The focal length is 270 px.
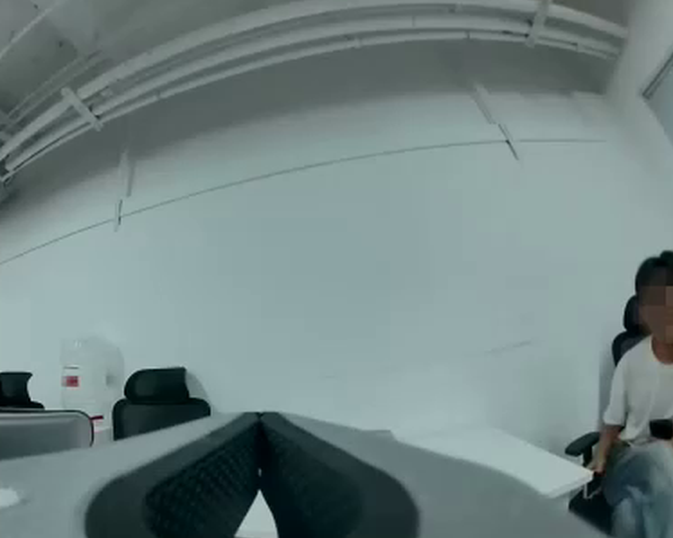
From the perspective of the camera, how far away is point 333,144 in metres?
1.581

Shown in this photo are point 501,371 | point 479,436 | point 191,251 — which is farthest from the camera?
point 191,251

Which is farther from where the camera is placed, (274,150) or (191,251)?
(274,150)

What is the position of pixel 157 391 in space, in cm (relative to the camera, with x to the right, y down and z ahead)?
(-82.1, 59.4, 102.7)

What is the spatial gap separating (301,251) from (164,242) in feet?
2.725

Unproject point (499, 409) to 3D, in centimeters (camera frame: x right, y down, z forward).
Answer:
(77.8, 62.3, 114.2)

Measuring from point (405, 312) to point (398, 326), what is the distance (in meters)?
0.075

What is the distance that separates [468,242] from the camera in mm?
1387

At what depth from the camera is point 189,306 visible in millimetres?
1266

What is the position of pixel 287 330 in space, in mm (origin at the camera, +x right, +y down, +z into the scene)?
(-226, 289, 1244)

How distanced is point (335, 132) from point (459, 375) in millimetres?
1486

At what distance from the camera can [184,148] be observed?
5.301 ft

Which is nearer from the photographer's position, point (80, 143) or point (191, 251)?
point (191, 251)

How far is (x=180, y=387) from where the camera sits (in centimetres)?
104.7

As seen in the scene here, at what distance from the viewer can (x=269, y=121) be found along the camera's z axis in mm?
1664

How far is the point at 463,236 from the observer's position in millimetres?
1397

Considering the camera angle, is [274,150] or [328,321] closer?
[328,321]

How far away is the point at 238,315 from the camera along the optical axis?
1.259 m

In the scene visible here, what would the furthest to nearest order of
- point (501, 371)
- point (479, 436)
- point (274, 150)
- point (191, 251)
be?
point (274, 150) > point (191, 251) > point (501, 371) > point (479, 436)

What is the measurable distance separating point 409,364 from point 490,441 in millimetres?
495

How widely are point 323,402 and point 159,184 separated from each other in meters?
1.667

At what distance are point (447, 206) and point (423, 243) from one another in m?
0.266

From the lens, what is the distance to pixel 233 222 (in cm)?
141.5
